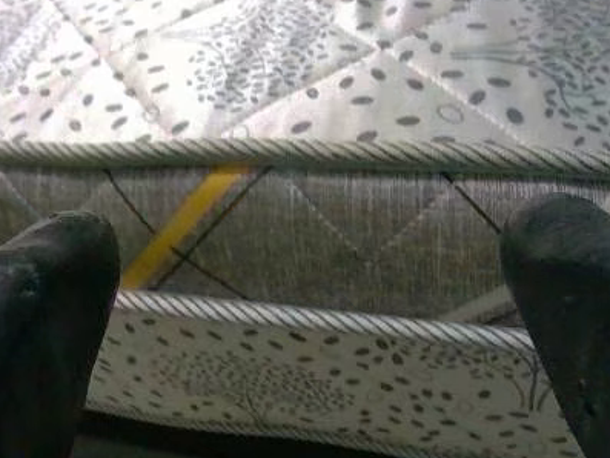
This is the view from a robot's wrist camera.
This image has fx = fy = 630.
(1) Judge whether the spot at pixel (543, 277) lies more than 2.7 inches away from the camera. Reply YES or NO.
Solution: YES
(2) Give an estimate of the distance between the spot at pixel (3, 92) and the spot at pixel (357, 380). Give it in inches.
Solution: 9.2 inches
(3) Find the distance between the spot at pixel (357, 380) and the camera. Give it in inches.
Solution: 12.2 inches
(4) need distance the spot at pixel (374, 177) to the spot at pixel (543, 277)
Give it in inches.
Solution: 6.1 inches
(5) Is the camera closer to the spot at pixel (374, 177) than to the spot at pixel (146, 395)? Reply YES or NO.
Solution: YES
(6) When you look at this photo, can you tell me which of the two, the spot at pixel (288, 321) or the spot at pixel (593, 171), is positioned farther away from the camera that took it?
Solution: the spot at pixel (288, 321)
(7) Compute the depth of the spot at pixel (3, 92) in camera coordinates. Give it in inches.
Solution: 12.4 inches
